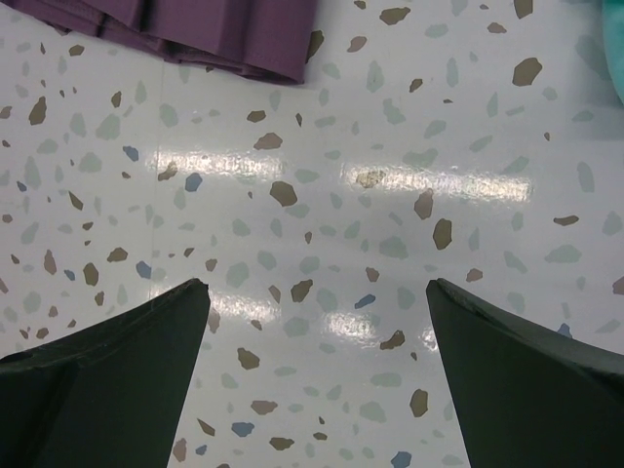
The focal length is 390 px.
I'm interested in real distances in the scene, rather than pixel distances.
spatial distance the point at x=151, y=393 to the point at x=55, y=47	32.3 cm
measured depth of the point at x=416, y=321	26.2 cm
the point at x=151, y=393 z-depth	10.0 cm
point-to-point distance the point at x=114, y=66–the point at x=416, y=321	29.4 cm
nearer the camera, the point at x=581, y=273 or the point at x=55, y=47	the point at x=581, y=273
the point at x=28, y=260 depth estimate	32.2 cm
